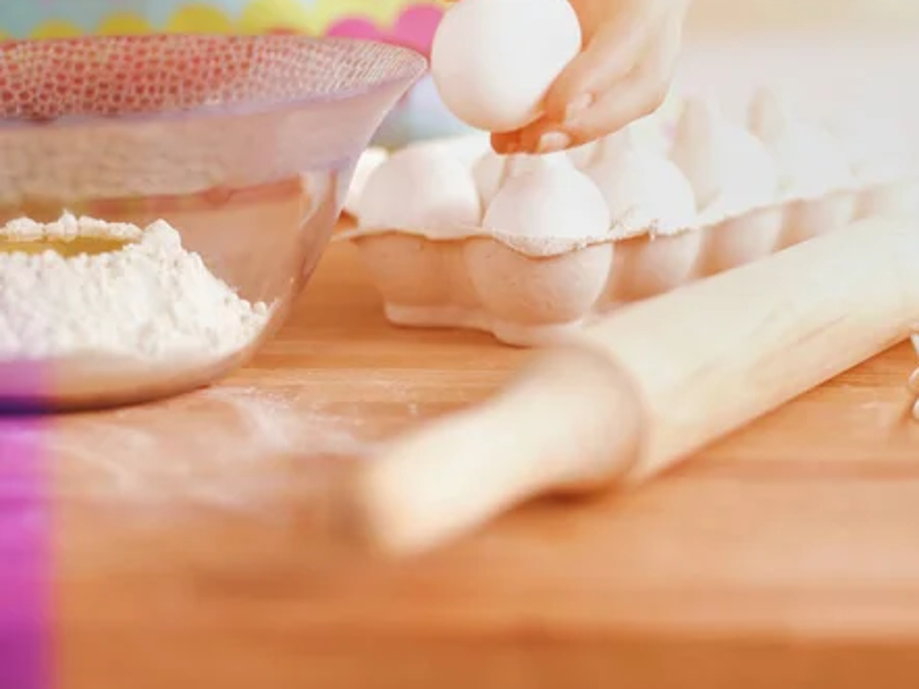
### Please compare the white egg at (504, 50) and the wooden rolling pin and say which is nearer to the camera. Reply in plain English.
The wooden rolling pin.

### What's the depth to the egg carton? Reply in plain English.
The egg carton sits about 30.5 inches away.

